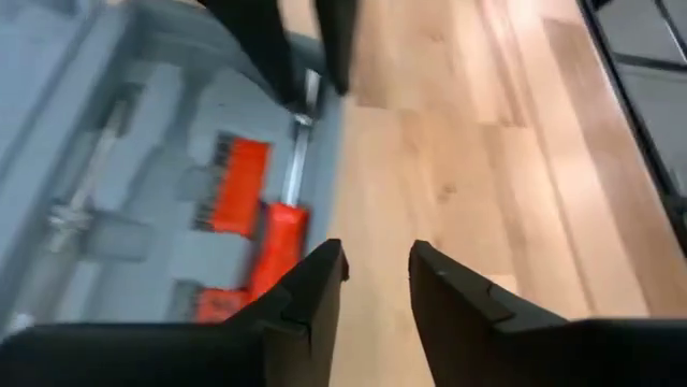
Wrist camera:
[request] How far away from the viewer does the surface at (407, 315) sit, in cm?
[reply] That's 18.4 centimeters.
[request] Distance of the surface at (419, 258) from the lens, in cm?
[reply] It's roughly 9.0 centimeters from the lens.
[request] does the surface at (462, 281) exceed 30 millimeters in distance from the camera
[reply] Yes.
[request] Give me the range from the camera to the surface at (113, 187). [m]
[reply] The surface at (113, 187) sits about 0.158 meters away.
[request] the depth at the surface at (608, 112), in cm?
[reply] It's 28.4 centimeters away.
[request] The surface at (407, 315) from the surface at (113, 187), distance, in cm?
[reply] I'd say 15.7 centimeters.
